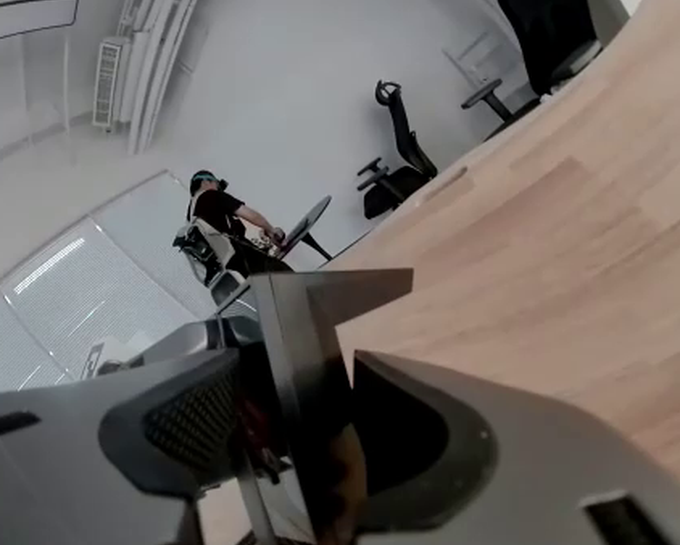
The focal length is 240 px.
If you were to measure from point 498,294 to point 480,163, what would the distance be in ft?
0.918

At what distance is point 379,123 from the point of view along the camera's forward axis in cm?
179.1

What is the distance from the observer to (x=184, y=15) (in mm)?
1100

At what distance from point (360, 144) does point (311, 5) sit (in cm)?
123.4

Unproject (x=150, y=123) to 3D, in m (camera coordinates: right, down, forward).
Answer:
(-2.006, -1.579, 1.818)

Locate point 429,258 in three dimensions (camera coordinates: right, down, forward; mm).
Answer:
(127, -17, 347)

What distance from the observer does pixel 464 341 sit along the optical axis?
0.723 feet

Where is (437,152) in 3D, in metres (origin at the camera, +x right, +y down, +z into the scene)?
(0.835, -0.952, 1.845)

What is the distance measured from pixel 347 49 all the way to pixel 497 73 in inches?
44.61

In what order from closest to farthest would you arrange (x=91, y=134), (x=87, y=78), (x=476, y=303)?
(x=476, y=303), (x=87, y=78), (x=91, y=134)

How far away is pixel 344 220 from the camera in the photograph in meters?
2.444

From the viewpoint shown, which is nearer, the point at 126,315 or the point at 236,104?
the point at 126,315

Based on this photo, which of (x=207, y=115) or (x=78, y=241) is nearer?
(x=78, y=241)

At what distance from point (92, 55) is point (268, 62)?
1.831 m

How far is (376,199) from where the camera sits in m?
1.794

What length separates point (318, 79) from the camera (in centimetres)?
164.0

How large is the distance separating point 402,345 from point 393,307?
69 millimetres

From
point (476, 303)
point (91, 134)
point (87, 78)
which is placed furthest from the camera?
point (91, 134)

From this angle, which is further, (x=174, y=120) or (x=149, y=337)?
(x=174, y=120)

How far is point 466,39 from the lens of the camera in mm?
1224

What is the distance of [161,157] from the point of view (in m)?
2.294

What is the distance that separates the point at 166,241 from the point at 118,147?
1.412 m

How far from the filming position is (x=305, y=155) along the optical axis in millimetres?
2095
